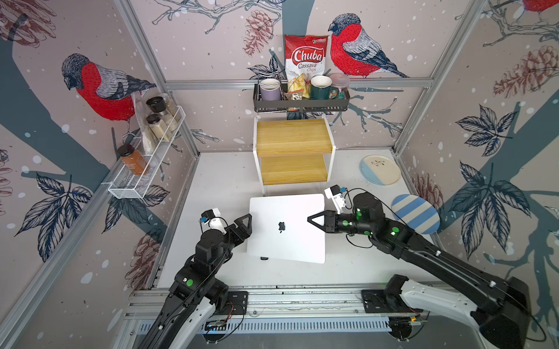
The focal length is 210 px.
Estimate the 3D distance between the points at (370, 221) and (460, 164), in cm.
55.4
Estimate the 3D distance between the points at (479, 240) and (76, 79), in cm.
136.8
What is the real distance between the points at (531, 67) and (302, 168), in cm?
75.0
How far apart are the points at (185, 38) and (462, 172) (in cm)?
119.0
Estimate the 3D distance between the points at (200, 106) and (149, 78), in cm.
23.7
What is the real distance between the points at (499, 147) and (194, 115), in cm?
125.0
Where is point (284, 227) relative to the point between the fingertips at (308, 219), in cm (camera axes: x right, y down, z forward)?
-7.9, 3.8, 4.3
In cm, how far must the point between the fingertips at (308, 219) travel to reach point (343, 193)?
14.1
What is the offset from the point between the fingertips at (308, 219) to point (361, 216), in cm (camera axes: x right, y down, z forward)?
12.7, -3.9, -13.0
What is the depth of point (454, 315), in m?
0.505
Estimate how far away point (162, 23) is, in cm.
78.9
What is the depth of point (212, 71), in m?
0.932
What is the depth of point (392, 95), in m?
1.048
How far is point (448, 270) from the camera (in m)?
0.456
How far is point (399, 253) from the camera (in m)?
0.517
